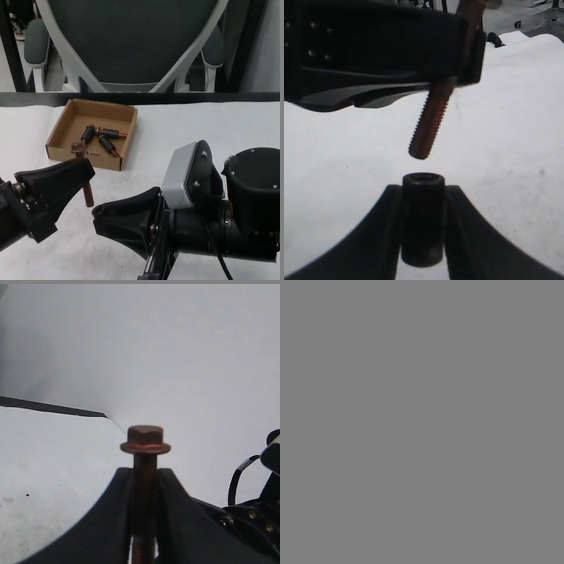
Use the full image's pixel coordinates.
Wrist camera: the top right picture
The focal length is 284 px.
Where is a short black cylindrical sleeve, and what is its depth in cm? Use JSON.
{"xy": [423, 225], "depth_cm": 10.5}
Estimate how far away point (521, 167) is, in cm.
36.0
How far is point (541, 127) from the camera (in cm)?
41.5
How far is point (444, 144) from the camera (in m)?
0.420
